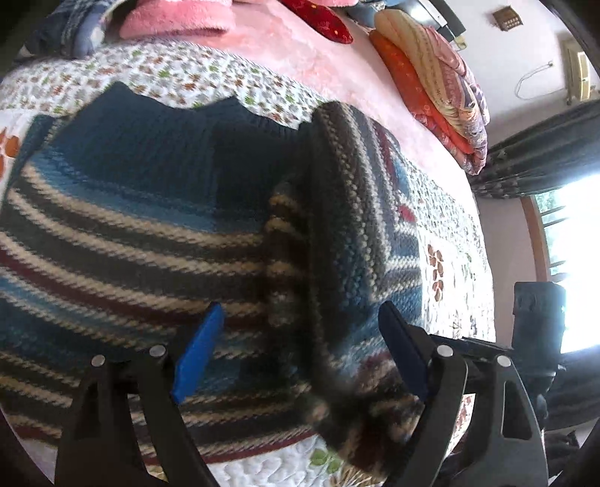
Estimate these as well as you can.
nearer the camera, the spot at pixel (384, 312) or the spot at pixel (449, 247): spot at pixel (384, 312)
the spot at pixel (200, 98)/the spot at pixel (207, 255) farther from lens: spot at pixel (200, 98)
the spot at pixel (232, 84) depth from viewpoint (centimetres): 20
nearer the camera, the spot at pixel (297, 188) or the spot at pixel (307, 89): spot at pixel (297, 188)
